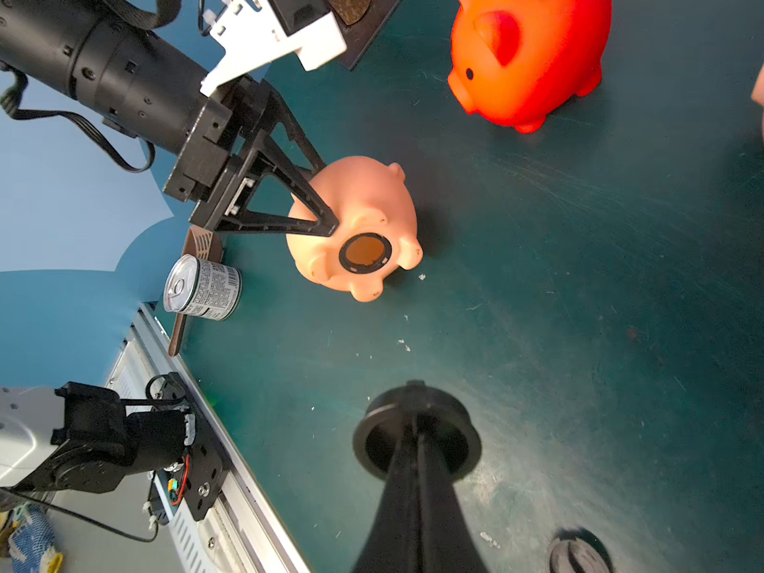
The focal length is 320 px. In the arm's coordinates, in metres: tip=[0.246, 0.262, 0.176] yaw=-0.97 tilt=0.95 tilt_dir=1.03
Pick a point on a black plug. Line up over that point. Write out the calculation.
Black plug: pixel (378, 446)
Going straight down, the gripper lands at: (528, 428)
Offset right in the picture ~ -0.011 m
Offset up in the picture ~ 0.002 m
Picture right, in the arm's axes = (cos(yaw), sin(yaw)) = (cos(-0.97), sin(-0.97)) = (0.565, -0.825)
Picture up, in the arm's axes = (-sin(yaw), cos(yaw)) = (0.825, 0.565)
Move = offset right * picture right + offset up * picture up = -0.011 * (0.565, -0.825) + 0.002 * (0.825, 0.565) = (-0.005, 0.010) m
New position = tip + move = (0.246, 0.262) + (-0.005, 0.010) = (0.241, 0.272) m
Distance to move = sqrt((-0.005)**2 + 0.010**2) = 0.011 m
Lined up before the move (within 0.02 m)? 0.011 < 0.02, so yes
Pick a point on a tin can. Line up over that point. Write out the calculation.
Tin can: pixel (201, 288)
Going straight down, the gripper lands at: (528, 428)
Offset right in the picture ~ -0.381 m
Offset up in the picture ~ 0.147 m
Picture right, in the arm's axes = (cos(yaw), sin(yaw)) = (cos(-0.97), sin(-0.97)) = (0.565, -0.825)
Picture up, in the arm's axes = (-sin(yaw), cos(yaw)) = (0.825, 0.565)
Move = offset right * picture right + offset up * picture up = -0.381 * (0.565, -0.825) + 0.147 * (0.825, 0.565) = (-0.094, 0.397) m
New position = tip + move = (0.246, 0.262) + (-0.094, 0.397) = (0.152, 0.659) m
Distance to move = sqrt((-0.094)**2 + 0.397**2) = 0.408 m
Lined up before the move (within 0.02 m)? 0.408 >= 0.02, so no
